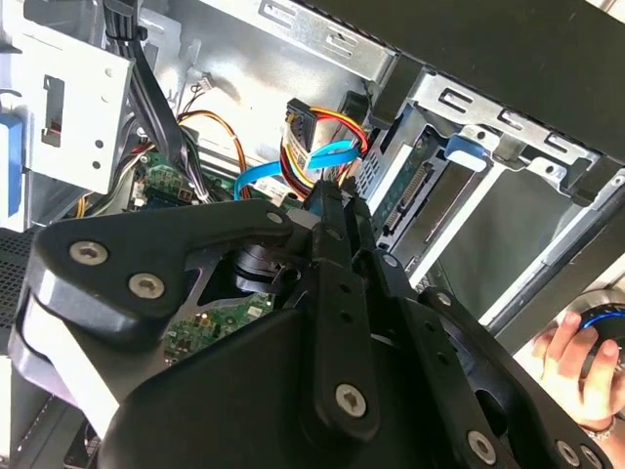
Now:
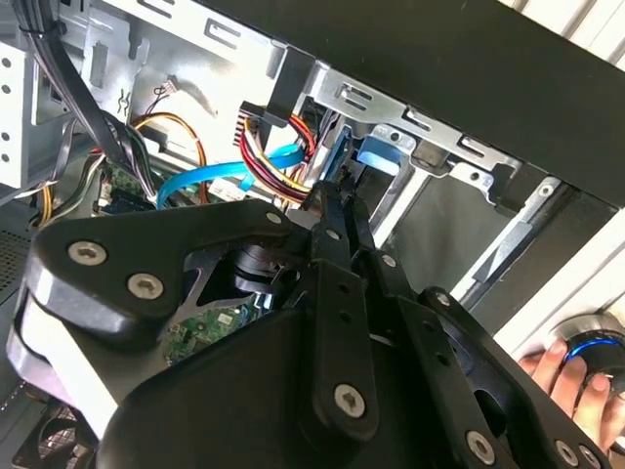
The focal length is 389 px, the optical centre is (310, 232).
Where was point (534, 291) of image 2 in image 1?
[600, 272]
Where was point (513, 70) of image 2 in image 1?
[608, 74]
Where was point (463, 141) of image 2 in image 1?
[550, 138]
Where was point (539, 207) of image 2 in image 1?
[610, 196]
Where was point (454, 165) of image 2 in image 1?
[529, 160]
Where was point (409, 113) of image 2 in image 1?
[504, 114]
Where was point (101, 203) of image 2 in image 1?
[137, 203]
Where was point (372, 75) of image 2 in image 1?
[480, 81]
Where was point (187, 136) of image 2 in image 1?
[225, 133]
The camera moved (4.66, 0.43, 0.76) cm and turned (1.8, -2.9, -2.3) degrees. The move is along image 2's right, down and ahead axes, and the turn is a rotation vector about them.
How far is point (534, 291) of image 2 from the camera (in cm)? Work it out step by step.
In image 1: (600, 272)
Lens distortion: small
Corrected for the turn = (600, 272) rotated by (-1.8, 2.9, 2.3) degrees = (631, 299)
Parallax in x = 631 - 534 = 97 px
Pixels from centre = 631 - 310 = 321 px
Depth = (focal length * move right - pixels from centre * move ahead) / parallax = (389 * 4.66 - 321 * 0.76) / 97 = (1812.74 - 243.96) / 97 = 1568.78 / 97 = 16.2 cm
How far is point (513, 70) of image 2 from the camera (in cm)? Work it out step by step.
In image 1: (608, 74)
Lens distortion: small
Corrected for the turn = (608, 74) rotated by (-1.8, 2.9, 2.3) degrees = (643, 95)
Parallax in x = 643 - 513 = 130 px
Pixels from centre = 643 - 310 = 333 px
Depth = (focal length * move right - pixels from centre * move ahead) / parallax = (389 * 4.66 - 333 * 0.76) / 130 = (1812.74 - 253.08) / 130 = 1559.66 / 130 = 12.0 cm
